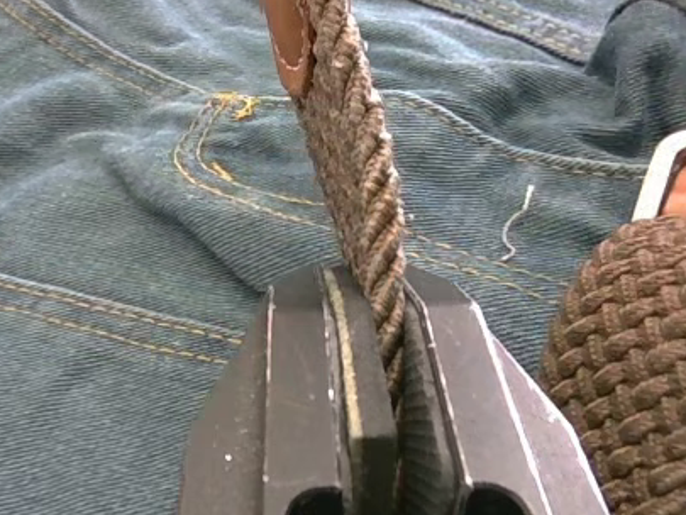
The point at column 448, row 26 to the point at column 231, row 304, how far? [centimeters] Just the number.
11.9
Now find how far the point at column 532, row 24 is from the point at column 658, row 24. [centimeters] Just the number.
4.3
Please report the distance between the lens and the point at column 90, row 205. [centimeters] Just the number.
16.6
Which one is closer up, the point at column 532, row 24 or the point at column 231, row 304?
point at column 231, row 304
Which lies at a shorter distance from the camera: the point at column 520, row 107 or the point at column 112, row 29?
point at column 520, row 107
